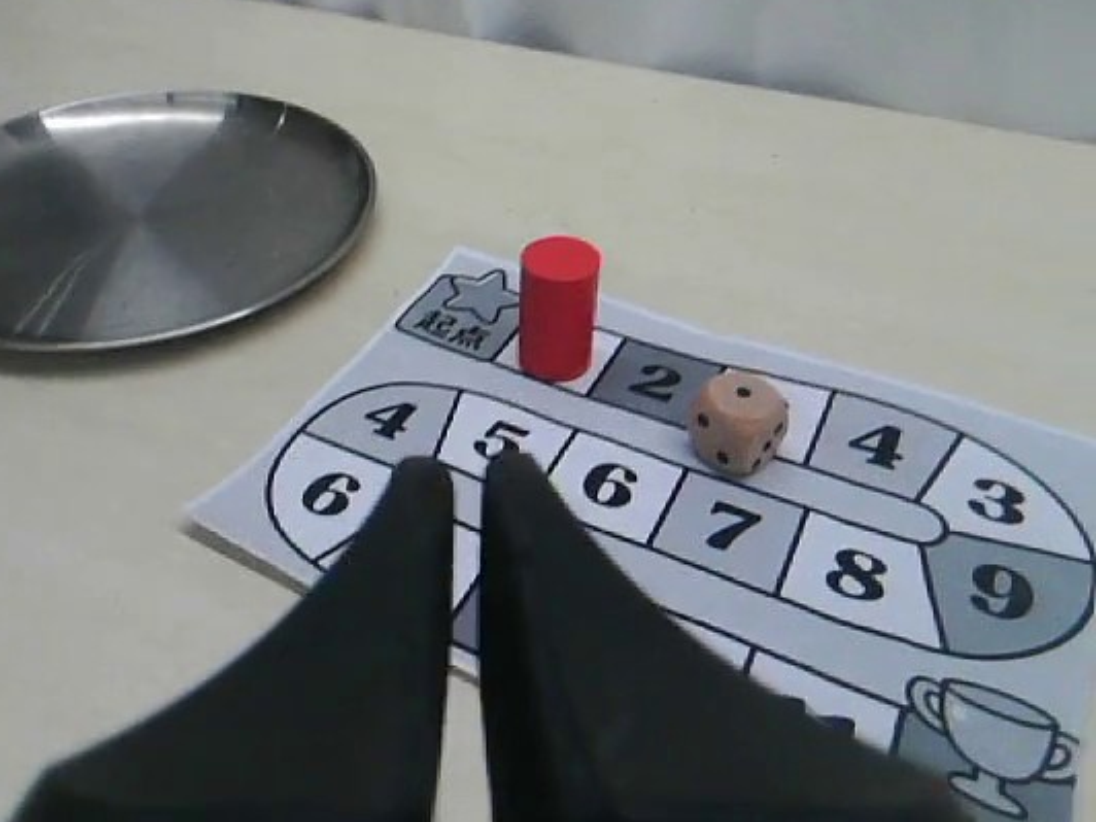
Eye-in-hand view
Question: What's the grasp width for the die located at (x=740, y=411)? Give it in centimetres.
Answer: It measures about 3.5 centimetres.

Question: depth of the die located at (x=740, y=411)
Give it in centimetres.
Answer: 38.8 centimetres or so.

